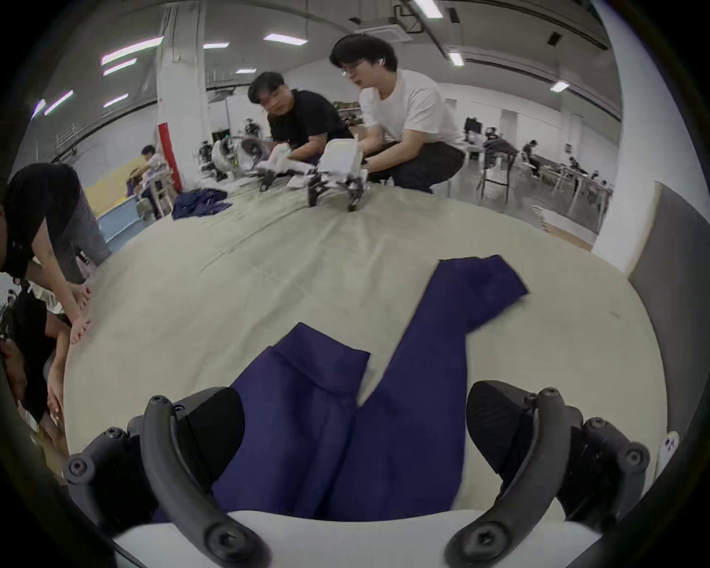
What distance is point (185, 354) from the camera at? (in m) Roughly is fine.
Depth: 0.21 m.
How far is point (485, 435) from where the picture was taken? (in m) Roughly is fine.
Roughly 0.06 m from the viewpoint.
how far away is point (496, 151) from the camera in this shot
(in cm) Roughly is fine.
Around 172 cm.
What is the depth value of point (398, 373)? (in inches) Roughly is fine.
Point (398, 373) sits about 7 in away.
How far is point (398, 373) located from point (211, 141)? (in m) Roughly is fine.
About 4.78 m apart.
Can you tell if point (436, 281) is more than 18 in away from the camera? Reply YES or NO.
NO.
